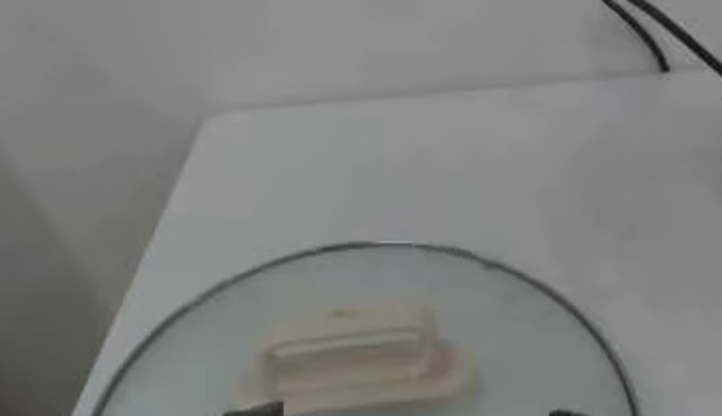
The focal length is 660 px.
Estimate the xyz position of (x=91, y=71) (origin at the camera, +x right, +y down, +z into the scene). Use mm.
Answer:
(-249, -125, 631)

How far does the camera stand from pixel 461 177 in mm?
524

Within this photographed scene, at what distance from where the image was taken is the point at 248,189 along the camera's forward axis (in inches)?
21.17

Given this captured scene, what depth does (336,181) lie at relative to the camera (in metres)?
0.534

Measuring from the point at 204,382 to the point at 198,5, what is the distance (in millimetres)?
372

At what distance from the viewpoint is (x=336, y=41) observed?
627mm

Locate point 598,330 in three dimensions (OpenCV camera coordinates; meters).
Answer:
(0.134, 0.069, 0.365)

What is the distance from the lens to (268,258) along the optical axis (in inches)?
18.03

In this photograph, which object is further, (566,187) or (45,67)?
(45,67)

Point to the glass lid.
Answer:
(363, 290)

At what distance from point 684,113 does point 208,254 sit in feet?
1.385

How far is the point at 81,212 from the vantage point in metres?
0.706

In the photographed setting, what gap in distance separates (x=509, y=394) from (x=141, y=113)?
0.469 metres

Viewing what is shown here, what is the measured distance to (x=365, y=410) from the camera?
0.334 metres

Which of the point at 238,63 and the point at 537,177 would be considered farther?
the point at 238,63

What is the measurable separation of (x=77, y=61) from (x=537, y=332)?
0.488 metres

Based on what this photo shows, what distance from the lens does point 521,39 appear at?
0.629 metres

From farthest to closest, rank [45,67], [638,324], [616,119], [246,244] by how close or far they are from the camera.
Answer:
[45,67] > [616,119] > [246,244] > [638,324]
